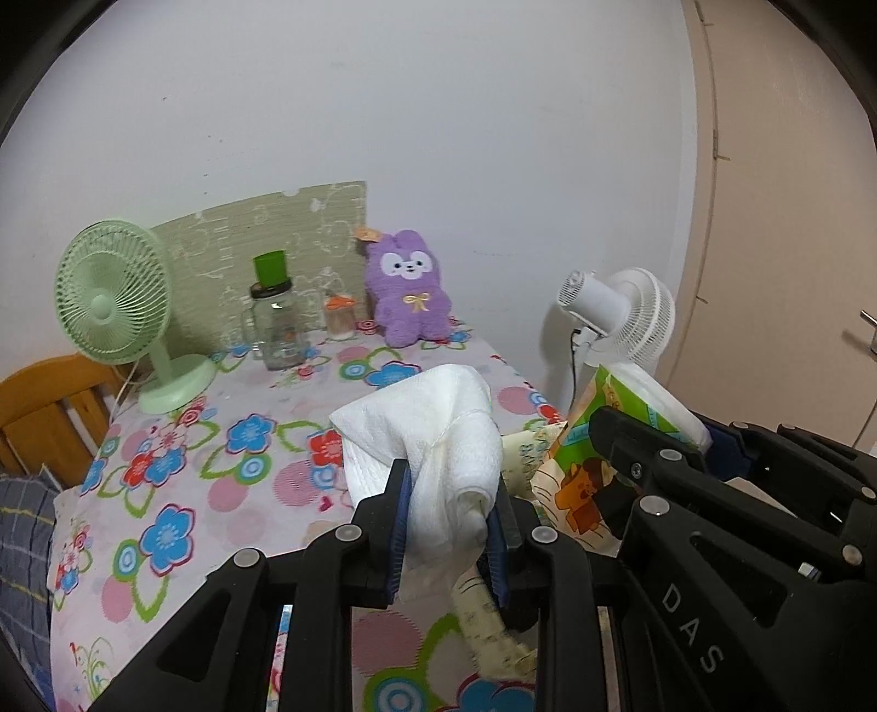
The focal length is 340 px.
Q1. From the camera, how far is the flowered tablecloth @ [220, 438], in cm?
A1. roughly 37.3 centimeters

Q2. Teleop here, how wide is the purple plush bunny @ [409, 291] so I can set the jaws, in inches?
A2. roughly 5.2 inches

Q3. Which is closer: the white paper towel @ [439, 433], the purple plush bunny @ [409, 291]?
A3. the white paper towel

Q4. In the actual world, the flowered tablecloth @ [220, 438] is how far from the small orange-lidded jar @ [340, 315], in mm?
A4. roughly 296 millimeters

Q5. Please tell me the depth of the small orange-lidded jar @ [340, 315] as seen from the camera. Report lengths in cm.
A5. roughly 56.7 centimeters

